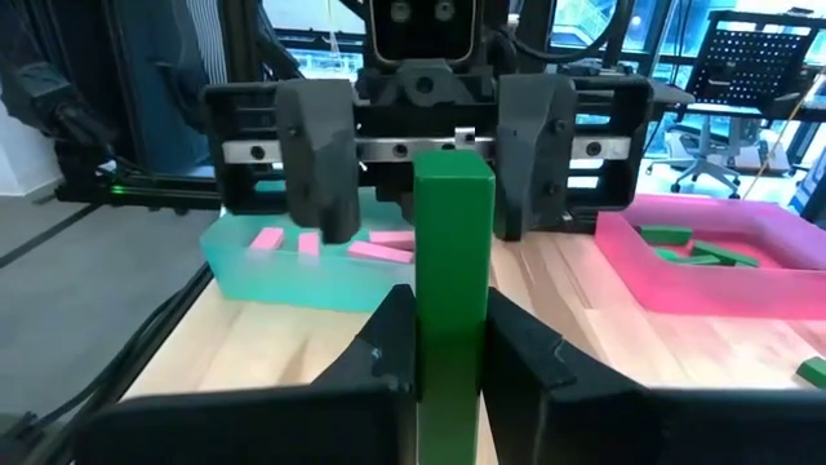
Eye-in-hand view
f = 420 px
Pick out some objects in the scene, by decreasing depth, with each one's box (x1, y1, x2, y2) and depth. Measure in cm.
- pink rectangular block: [369, 231, 416, 251]; 52.2 cm
- pink plastic bin: [595, 195, 826, 320]; 43.2 cm
- teal plastic bin: [200, 191, 414, 313]; 40.5 cm

